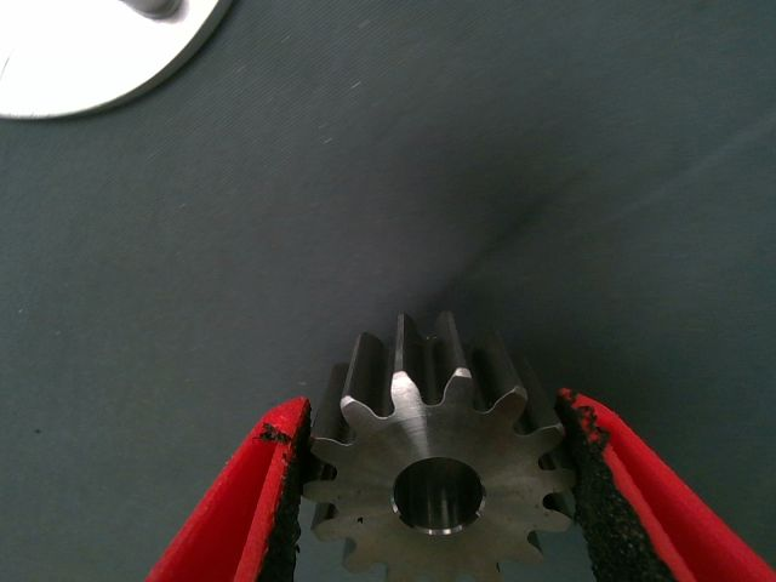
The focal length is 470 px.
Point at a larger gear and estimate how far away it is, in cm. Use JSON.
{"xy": [435, 474], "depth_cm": 8.7}
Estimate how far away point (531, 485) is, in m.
0.08
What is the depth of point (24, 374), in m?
0.15
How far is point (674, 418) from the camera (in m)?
0.16
